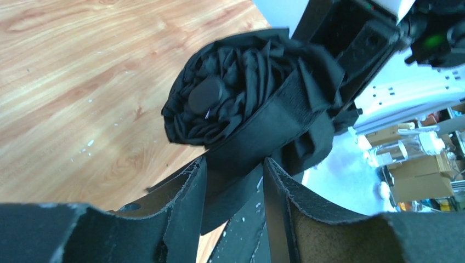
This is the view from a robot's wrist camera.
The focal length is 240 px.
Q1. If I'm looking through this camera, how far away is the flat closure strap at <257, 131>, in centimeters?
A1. 13.2

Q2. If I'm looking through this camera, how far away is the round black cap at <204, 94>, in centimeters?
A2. 13.0

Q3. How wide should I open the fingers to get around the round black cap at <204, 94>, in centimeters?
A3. 2.2

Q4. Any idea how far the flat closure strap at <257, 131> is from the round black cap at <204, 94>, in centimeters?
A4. 3.6

